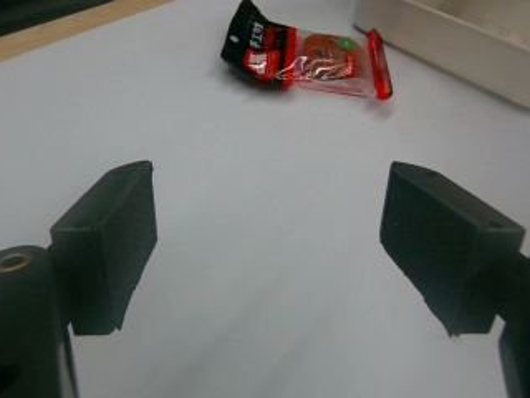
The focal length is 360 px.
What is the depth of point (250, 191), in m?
0.249
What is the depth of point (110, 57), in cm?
33.1
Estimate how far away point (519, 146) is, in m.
0.305
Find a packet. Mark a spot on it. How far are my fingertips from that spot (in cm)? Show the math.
Where the fingertips would meet: at (264, 183), depth ≈ 10.8 cm
Packet: at (285, 55), depth ≈ 32.9 cm
Forward = object depth - fingertip depth = 32.9 - 10.8 = 22.1 cm
Right of the fingertips ≈ 2.9 cm
Down from the fingertips ≈ -12.7 cm
Total distance = √(forward² + right² + down²) = √(22.1² + 2.9² + (-12.7)²) = 25.7 cm
